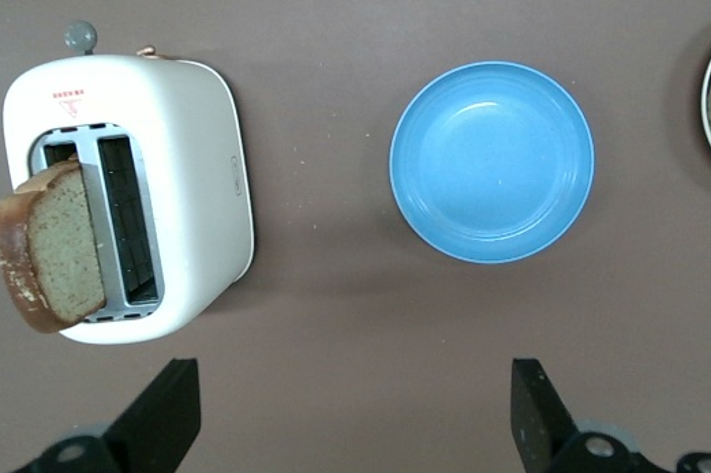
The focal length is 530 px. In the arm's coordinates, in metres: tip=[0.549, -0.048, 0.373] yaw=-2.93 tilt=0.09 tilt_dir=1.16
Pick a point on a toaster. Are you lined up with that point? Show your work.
Toaster: pixel (148, 121)
Where the gripper would land: (399, 174)
Offset right in the image ≈ -0.178 m
Offset up in the image ≈ 0.064 m
Image right, in the arm's axes = (cos(yaw), sin(yaw)) = (cos(-2.93), sin(-2.93)) = (-0.978, -0.210)
Image up, in the arm's axes = (-sin(yaw), cos(yaw)) = (0.210, -0.978)
Move = offset right × image right + offset up × image up = -0.178 × (-0.978, -0.210) + 0.064 × (0.210, -0.978) = (0.188, -0.025) m
Goal = tip + move = (0.549, -0.048) + (0.188, -0.025) = (0.737, -0.073) m
Length of the move = √(0.188² + (-0.025)²) = 0.190 m
Lined up (within 0.02 m)? 0.190 ≥ 0.02, so no
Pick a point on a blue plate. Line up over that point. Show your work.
Blue plate: pixel (490, 157)
Where the gripper would land: (399, 174)
Offset right in the image ≈ 0.092 m
Offset up in the image ≈ 0.014 m
Image right, in the arm's axes = (cos(yaw), sin(yaw)) = (cos(-2.93), sin(-2.93)) = (-0.978, -0.210)
Image up, in the arm's axes = (-sin(yaw), cos(yaw)) = (0.210, -0.978)
Move = offset right × image right + offset up × image up = 0.092 × (-0.978, -0.210) + 0.014 × (0.210, -0.978) = (-0.087, -0.033) m
Goal = tip + move = (0.549, -0.048) + (-0.087, -0.033) = (0.462, -0.081) m
Length of the move = √((-0.087)² + (-0.033)²) = 0.093 m
Already lined up (within 0.02 m)? 0.093 ≥ 0.02, so no
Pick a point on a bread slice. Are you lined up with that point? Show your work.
Bread slice: pixel (45, 239)
Where the gripper would land: (399, 174)
Offset right in the image ≈ -0.223 m
Offset up in the image ≈ -0.007 m
Image right, in the arm's axes = (cos(yaw), sin(yaw)) = (cos(-2.93), sin(-2.93)) = (-0.978, -0.210)
Image up, in the arm's axes = (-sin(yaw), cos(yaw)) = (0.210, -0.978)
Move = offset right × image right + offset up × image up = -0.223 × (-0.978, -0.210) + (-0.007) × (0.210, -0.978) = (0.217, 0.054) m
Goal = tip + move = (0.549, -0.048) + (0.217, 0.054) = (0.766, 0.006) m
Length of the move = √(0.217² + 0.054²) = 0.224 m
Lined up (within 0.02 m)? 0.224 ≥ 0.02, so no
